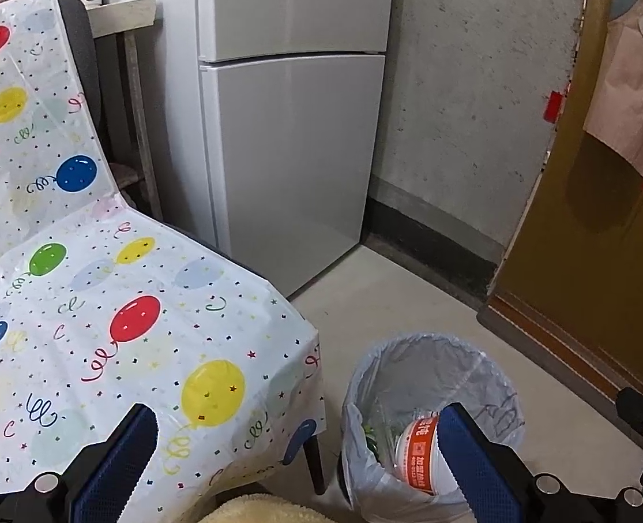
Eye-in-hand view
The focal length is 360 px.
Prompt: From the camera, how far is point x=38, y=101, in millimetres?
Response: 294

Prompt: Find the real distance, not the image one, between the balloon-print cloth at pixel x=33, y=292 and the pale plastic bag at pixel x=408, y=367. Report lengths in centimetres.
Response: 54.5

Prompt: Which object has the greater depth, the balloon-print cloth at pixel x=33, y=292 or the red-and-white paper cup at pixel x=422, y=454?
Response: red-and-white paper cup

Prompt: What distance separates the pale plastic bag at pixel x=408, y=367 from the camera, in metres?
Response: 0.553

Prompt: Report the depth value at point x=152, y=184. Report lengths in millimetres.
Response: 619

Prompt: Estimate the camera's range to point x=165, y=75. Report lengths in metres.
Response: 0.534

